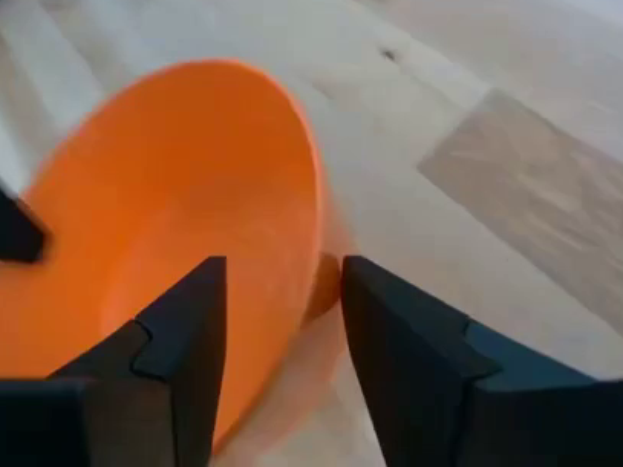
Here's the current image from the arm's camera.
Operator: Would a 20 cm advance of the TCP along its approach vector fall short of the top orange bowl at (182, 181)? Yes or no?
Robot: no
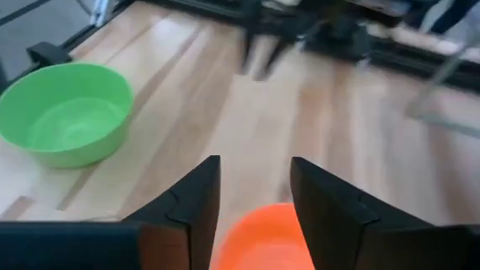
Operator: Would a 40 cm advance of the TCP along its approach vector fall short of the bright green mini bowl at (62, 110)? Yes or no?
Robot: no
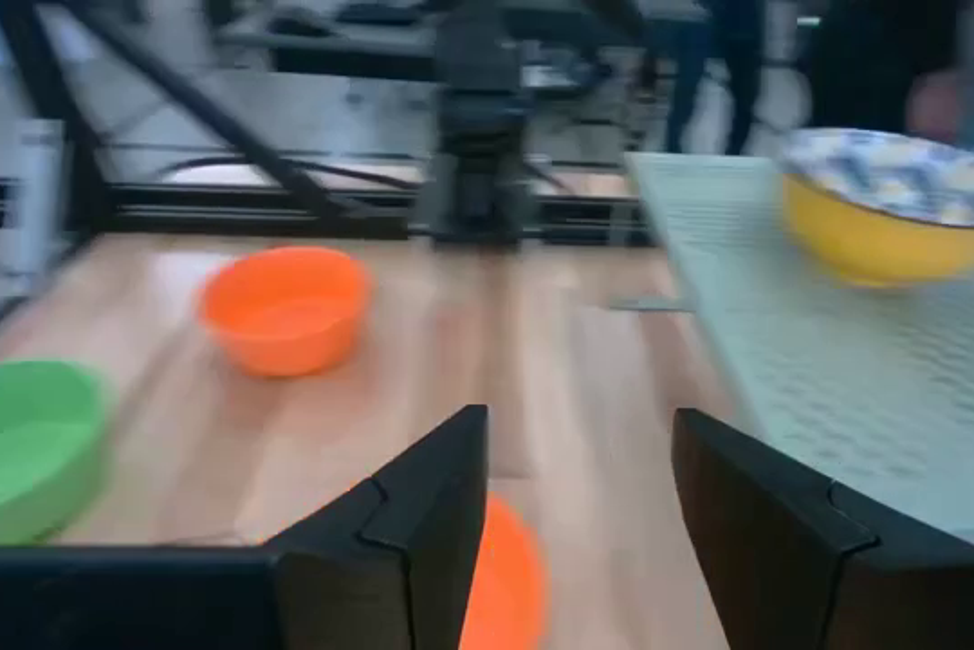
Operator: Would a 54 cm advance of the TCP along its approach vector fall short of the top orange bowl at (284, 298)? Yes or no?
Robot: no
